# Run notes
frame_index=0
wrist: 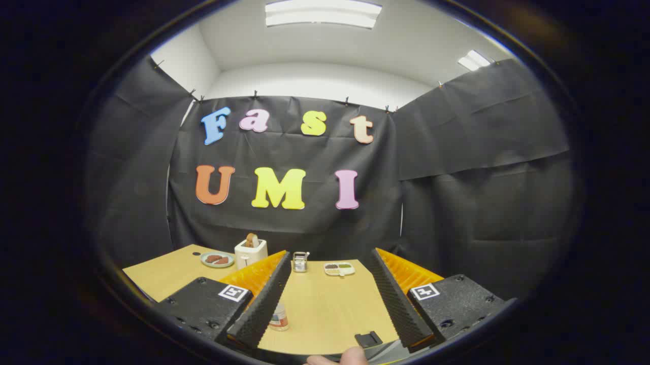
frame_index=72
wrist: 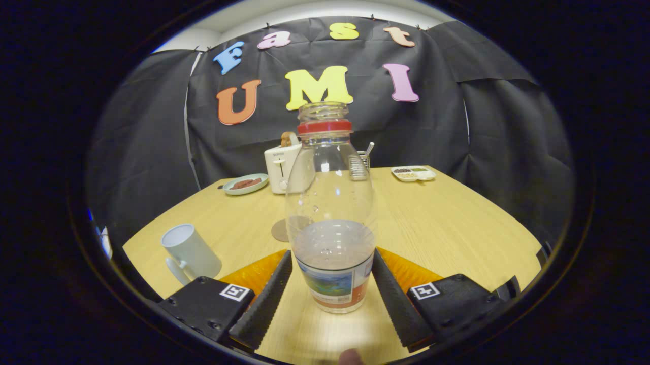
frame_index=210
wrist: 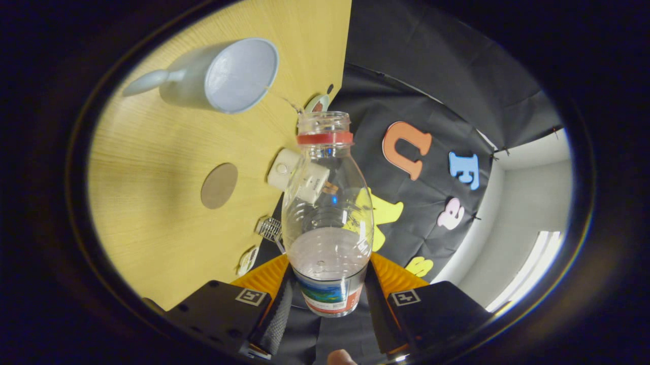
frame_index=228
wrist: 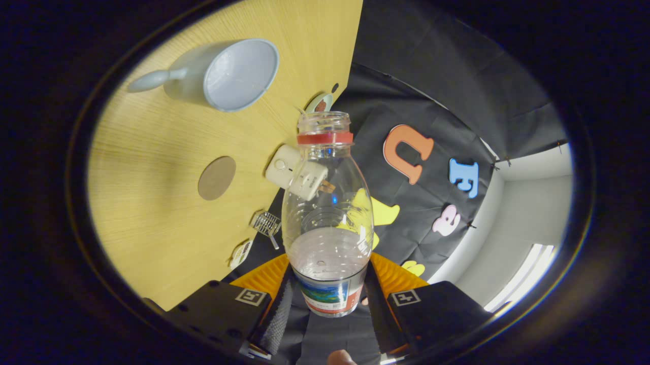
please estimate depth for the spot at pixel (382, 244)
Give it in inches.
37.4 in
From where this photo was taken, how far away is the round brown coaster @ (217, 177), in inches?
12.9 in
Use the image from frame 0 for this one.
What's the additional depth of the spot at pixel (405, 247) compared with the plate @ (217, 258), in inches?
13.5 in
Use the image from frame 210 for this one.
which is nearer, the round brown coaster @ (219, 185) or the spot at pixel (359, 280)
the spot at pixel (359, 280)
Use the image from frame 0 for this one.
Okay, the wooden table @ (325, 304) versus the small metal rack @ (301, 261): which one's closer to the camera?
the wooden table
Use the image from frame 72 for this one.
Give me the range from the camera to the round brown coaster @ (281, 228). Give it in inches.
13.7 in
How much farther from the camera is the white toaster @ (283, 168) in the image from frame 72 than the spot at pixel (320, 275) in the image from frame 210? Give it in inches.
15.6 in
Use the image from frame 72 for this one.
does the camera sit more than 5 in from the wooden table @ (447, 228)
yep
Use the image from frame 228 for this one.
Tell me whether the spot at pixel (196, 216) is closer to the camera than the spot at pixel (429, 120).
yep
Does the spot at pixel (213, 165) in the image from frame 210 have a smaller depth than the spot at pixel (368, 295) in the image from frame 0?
yep
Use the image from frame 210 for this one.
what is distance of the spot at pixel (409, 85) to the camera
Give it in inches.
30.5 in
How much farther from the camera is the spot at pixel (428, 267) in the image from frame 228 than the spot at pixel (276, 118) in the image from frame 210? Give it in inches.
24.8 in
